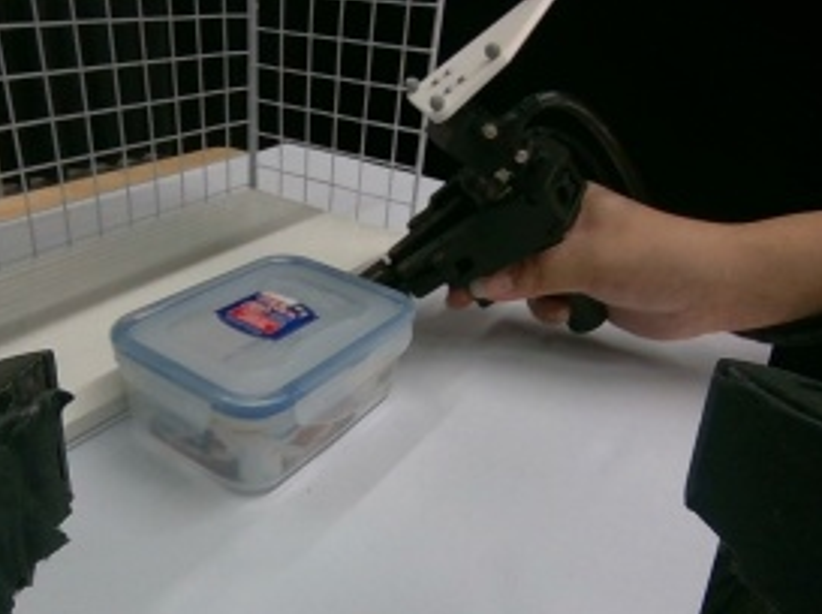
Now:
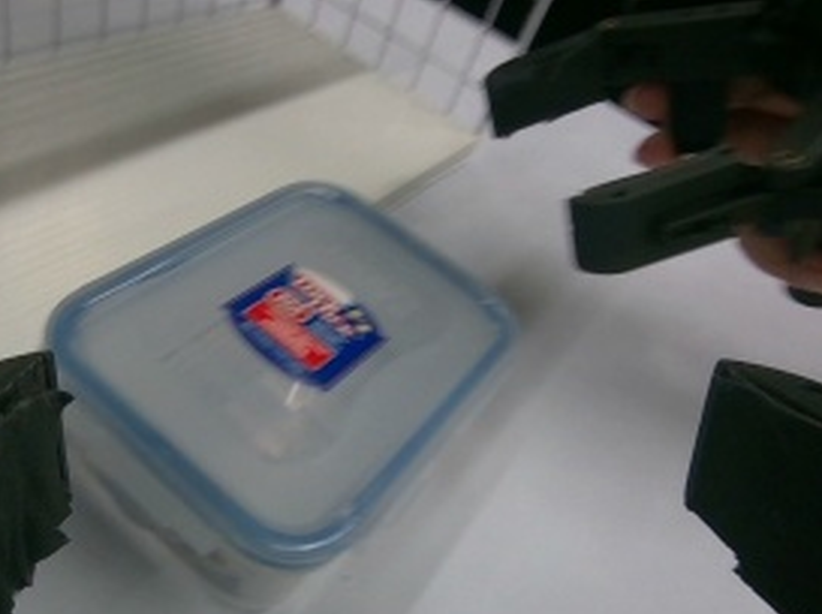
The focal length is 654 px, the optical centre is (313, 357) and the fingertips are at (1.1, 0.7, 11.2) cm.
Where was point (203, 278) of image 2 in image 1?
[204, 301]
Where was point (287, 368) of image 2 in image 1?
[253, 333]
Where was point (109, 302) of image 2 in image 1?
[149, 315]
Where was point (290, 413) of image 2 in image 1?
[254, 352]
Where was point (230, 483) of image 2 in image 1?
[215, 380]
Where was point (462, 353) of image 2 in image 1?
[373, 320]
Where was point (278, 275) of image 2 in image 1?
[250, 296]
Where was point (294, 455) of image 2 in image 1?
[255, 368]
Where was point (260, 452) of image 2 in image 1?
[234, 368]
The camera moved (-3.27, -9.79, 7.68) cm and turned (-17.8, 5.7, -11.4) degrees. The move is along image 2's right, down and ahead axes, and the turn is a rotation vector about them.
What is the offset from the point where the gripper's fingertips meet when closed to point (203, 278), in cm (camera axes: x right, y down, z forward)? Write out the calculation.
In image 1: (204, 301)
Lens distortion: small
Without the rotation = (204, 301) rotated by (17.8, -5.7, 11.4) degrees = (160, 50)
Shift in y = 50 − 278 = -228 px
Pixels from centre = 50 − 357 = -307 px
Depth = (focal length × move down − pixels from centre × move ahead) ÷ shift = (654 × (-9.79) − (-307) × 7.68) ÷ (-228) = (-6402.66 − (-2357.76)) ÷ (-228) = -4044.9 ÷ (-228) = 17.7 cm
Right of the camera = (x − centre x) × depth ÷ focal length = (203 − 313) × 17.7 ÷ 654 = -3.0 cm
Down from the camera = (y − centre y) × depth ÷ focal length = (278 − 357) × 17.7 ÷ 654 = -2.1 cm
Offset = (right, down, depth) − fingertips = (-3.0, -2.1, 17.7) − (1.1, 0.7, 11.2) = (-4.1, -2.8, 6.5) cm
Would closing now pinch that exact spot? no
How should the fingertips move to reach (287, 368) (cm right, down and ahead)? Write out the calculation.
In image 1: (253, 333)
Lens distortion: small
Without the rotation = (253, 333) rotated by (17.8, -5.7, 11.4) degrees = (208, 100)
Shift in y = 100 − 368 = -268 px
Pixels from centre = 100 − 357 = -257 px
Depth = (focal length × move down − pixels from centre × move ahead) ÷ shift = (654 × (-9.79) − (-257) × 7.68) ÷ (-268) = (-6402.66 − (-1973.76)) ÷ (-268) = -4428.9 ÷ (-268) = 16.5 cm
Right of the camera = (x − centre x) × depth ÷ focal length = (287 − 313) × 16.5 ÷ 654 = -0.7 cm
Down from the camera = (y − centre y) × depth ÷ focal length = (368 − 357) × 16.5 ÷ 654 = 0.3 cm
Offset = (right, down, depth) − fingertips = (-0.7, 0.3, 16.5) − (1.1, 0.7, 11.2) = (-1.8, -0.4, 5.3) cm
Would closing now pinch that exact spot? no
